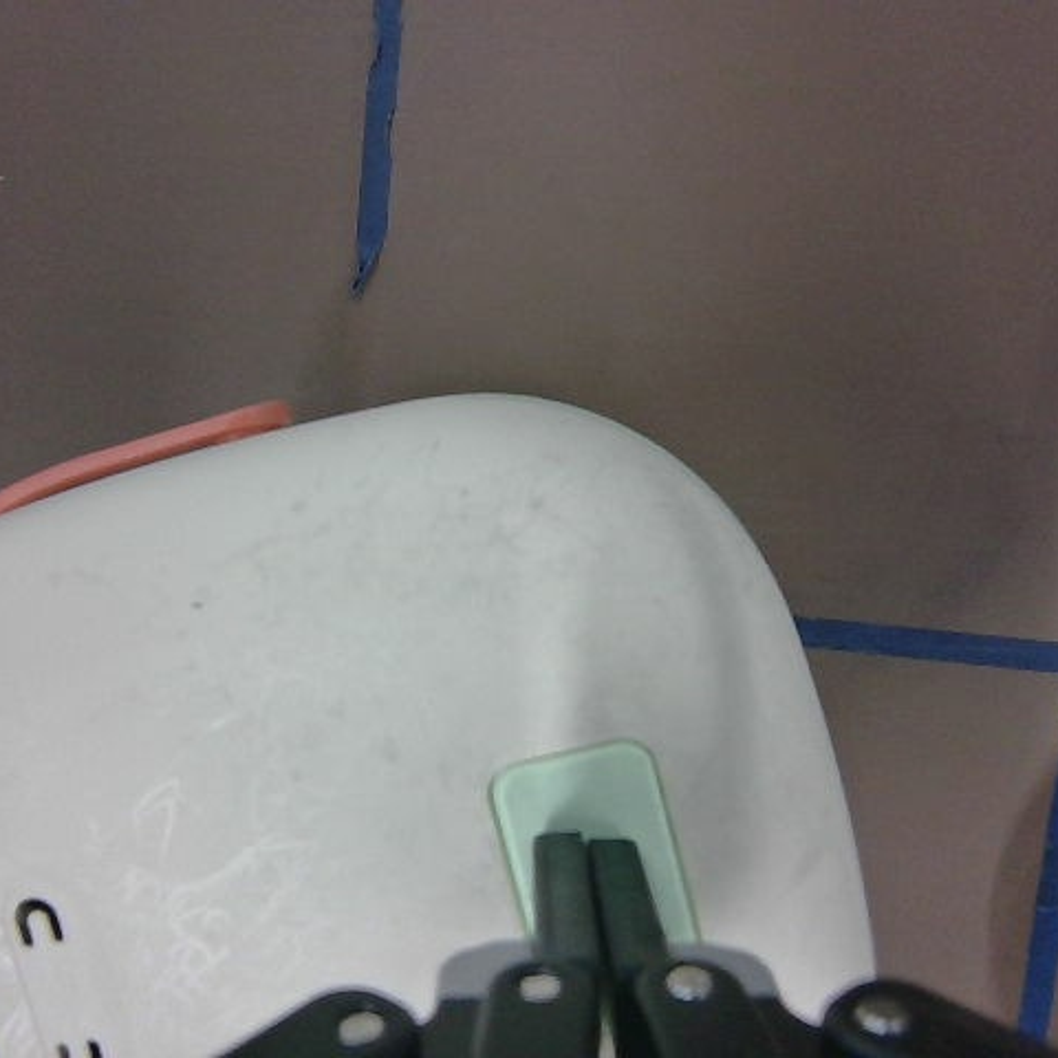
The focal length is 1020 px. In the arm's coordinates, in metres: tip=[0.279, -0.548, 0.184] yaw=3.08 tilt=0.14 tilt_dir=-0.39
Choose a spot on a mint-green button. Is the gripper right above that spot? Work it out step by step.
Mint-green button: pixel (563, 799)
Spot straight below the gripper: (621, 674)
Offset right in the picture ~ -0.004 m
Offset up in the picture ~ 0.017 m (measured parallel to the ground, though from here the point appears below the landing spot)
Picture right, in the arm's axes = (cos(yaw), sin(yaw)) = (cos(3.08), sin(3.08)) = (-0.998, 0.062)
Picture up, in the arm's axes = (-sin(yaw), cos(yaw)) = (-0.062, -0.998)
Move = offset right * picture right + offset up * picture up = -0.004 * (-0.998, 0.062) + 0.017 * (-0.062, -0.998) = (0.003, -0.017) m
Goal = tip + move = (0.279, -0.548) + (0.003, -0.017) = (0.282, -0.565) m
Length of the move = sqrt(0.003**2 + (-0.017)**2) = 0.017 m
Lined up (within 0.02 m)? 0.017 < 0.02, so yes
